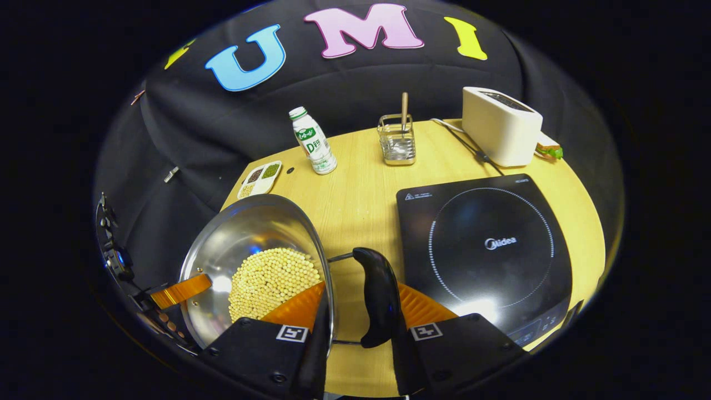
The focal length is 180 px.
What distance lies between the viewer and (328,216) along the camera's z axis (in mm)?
362

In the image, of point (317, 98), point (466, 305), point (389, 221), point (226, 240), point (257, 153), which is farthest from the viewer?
point (257, 153)

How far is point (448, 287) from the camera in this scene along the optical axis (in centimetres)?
17.0

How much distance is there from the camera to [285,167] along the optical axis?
0.55m

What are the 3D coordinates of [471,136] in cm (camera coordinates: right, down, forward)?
(31.9, -21.1, 38.1)

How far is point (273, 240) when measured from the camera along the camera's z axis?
214 mm

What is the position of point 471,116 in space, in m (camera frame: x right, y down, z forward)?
(0.305, -0.264, 0.341)

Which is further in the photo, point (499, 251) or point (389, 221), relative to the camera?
point (389, 221)

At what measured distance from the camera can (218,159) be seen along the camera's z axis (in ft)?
2.09

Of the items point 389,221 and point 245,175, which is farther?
point 245,175

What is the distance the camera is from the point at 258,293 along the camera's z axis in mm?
177

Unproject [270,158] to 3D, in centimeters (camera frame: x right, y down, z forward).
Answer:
(-34.6, -21.4, 64.1)

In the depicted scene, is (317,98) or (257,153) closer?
(317,98)

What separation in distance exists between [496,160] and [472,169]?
0.231ft

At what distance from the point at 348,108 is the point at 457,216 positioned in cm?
58.8

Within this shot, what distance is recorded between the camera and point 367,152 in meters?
0.47

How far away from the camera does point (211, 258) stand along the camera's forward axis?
0.621 ft

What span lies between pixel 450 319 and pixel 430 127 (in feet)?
1.90

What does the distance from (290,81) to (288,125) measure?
0.707 ft

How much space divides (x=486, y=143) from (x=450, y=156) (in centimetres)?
10.6

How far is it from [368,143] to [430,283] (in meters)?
0.46

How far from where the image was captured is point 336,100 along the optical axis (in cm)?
55.2

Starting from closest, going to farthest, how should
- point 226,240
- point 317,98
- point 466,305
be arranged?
1. point 466,305
2. point 226,240
3. point 317,98
